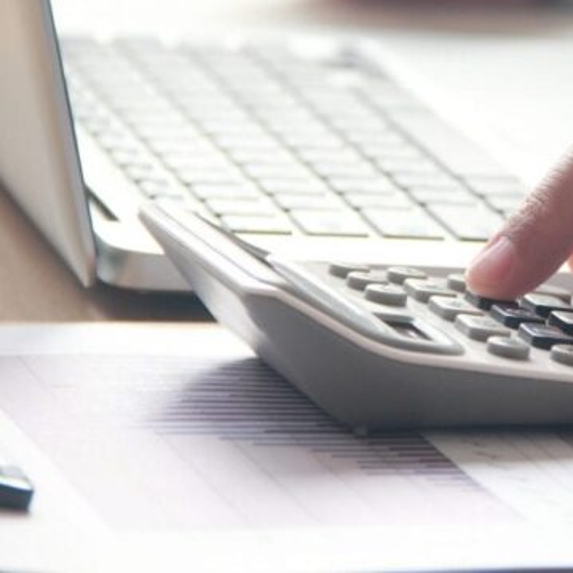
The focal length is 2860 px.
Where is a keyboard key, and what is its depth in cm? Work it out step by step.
Pixel: (404, 222)
Opposite edges: (363, 213), (446, 235)
Apparent size = √((446 − 363)² + (235 − 213)²) = 86 px
True size ≈ 2.4 cm
Depth = focal length × true size ÷ apparent size = 2860 × 2.4 ÷ 86 = 79.8 cm
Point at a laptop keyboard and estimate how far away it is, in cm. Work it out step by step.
Pixel: (283, 142)
Opposite edges: (69, 85), (519, 200)
Apparent size = √((519 − 69)² + (200 − 85)²) = 464 px
True size ≈ 14.2 cm
Depth = focal length × true size ÷ apparent size = 2860 × 14.2 ÷ 464 = 87.5 cm
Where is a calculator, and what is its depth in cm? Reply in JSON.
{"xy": [462, 342], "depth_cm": 68.8}
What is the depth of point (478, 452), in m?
0.672
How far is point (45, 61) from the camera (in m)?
0.755
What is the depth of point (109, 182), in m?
0.810
